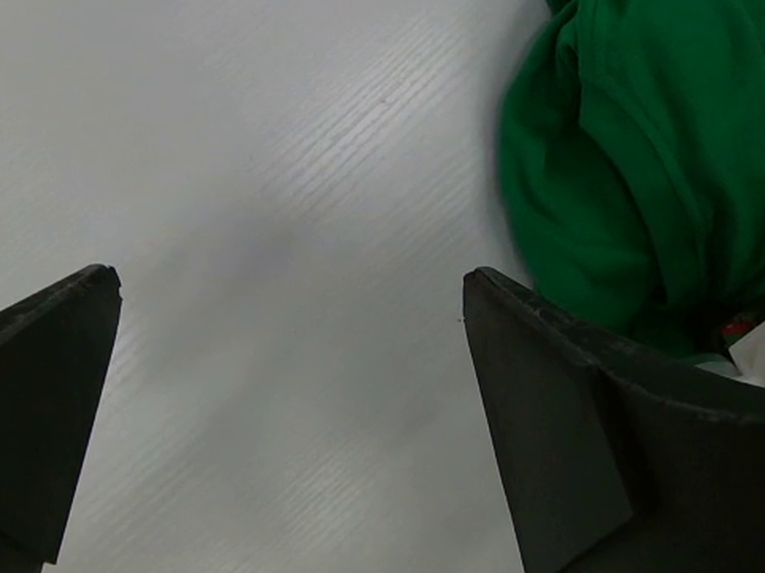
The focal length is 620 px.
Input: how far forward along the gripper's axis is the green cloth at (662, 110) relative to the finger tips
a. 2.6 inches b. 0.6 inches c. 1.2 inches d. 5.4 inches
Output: d
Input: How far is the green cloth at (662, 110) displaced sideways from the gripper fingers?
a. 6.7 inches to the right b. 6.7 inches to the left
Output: a
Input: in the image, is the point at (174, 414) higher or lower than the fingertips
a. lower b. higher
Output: a
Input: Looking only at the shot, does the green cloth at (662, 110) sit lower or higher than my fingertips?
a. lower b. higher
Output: b
